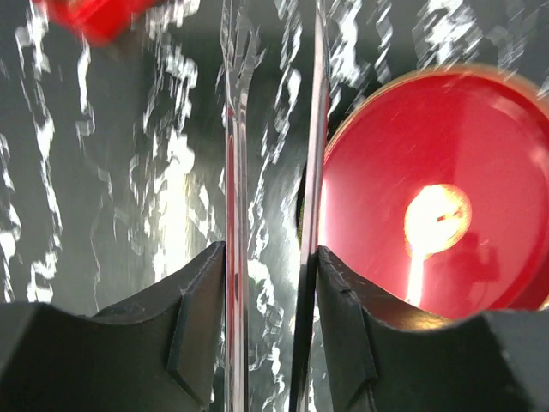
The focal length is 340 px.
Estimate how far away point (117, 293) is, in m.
0.341
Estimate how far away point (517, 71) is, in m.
0.353
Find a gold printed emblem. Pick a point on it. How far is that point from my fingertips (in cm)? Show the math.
Where the fingertips would meet: at (271, 252), depth: about 14.9 cm
Gold printed emblem: at (437, 218), depth: about 36.1 cm
Forward = object depth - fingertip depth = 36.1 - 14.9 = 21.2 cm
Right of the fingertips: about 17.8 cm
Down from the fingertips: about -0.9 cm
Total distance = sqrt(forward^2 + right^2 + down^2) = sqrt(21.2^2 + 17.8^2 + (-0.9)^2) = 27.7 cm
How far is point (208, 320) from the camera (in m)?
0.108
